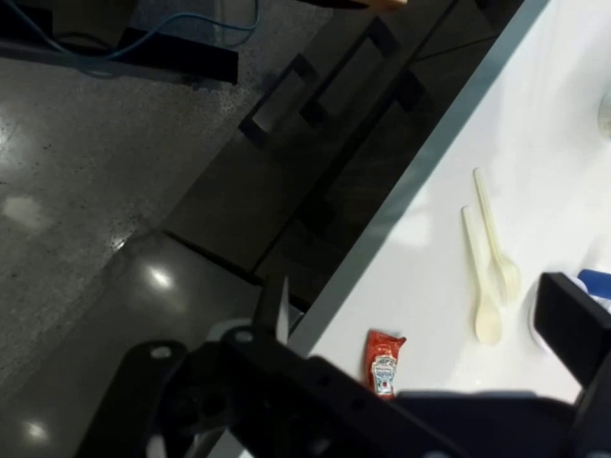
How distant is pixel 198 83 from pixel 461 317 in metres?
0.923

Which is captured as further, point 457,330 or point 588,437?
point 457,330

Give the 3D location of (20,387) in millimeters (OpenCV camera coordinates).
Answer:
(-624, 348, 1050)

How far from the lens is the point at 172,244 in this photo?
0.913m

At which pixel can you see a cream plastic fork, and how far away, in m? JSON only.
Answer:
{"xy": [494, 236], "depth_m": 0.457}

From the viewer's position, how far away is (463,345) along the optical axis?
45.8cm

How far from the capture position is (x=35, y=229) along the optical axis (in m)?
1.031

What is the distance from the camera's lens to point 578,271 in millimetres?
540

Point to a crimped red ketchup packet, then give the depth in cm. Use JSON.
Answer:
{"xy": [383, 362], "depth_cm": 40.2}

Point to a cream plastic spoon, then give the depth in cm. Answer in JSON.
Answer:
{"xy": [487, 324], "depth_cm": 46.5}

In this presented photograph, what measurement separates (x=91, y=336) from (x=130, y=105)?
0.517m

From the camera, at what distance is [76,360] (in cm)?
94.5

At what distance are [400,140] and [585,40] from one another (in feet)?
0.760

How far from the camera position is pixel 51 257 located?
104.9 cm

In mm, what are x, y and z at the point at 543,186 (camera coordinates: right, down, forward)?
(256, -46, 492)

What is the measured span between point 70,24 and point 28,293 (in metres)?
0.564

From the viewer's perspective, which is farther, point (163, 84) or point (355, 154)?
point (163, 84)

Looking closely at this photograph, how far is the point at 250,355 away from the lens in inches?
4.30

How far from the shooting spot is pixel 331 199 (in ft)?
1.668

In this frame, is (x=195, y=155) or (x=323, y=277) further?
(x=195, y=155)
